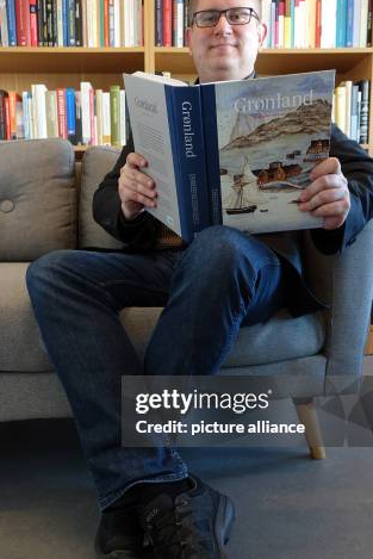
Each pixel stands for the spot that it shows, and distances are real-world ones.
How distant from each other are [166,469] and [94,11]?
176 centimetres

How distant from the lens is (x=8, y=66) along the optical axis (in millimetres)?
2121

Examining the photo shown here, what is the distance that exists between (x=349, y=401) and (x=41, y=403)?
62 cm

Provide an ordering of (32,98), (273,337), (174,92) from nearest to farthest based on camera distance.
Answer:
(174,92) → (273,337) → (32,98)

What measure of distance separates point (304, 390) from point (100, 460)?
44 centimetres

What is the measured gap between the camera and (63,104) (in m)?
1.98

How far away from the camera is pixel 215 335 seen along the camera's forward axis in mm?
754

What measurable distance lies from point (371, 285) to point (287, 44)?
52.5 inches

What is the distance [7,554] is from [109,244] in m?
0.76

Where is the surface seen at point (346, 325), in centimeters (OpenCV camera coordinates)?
(31, 9, 101)

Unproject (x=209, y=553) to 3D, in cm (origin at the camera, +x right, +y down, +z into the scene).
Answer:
(3, 35, 65)

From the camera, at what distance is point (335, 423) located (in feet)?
3.66

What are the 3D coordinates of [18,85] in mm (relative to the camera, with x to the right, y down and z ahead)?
(-722, -834, 2225)

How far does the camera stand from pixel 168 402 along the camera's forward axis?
78cm

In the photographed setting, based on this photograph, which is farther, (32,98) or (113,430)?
(32,98)

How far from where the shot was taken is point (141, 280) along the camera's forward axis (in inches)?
37.3

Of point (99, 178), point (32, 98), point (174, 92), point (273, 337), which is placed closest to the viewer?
point (174, 92)

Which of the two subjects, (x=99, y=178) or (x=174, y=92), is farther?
(x=99, y=178)

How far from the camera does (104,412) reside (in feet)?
2.51

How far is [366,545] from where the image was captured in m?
0.81

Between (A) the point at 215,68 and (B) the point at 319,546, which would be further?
(A) the point at 215,68

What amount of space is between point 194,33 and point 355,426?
872 millimetres

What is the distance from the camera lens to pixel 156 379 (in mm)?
789
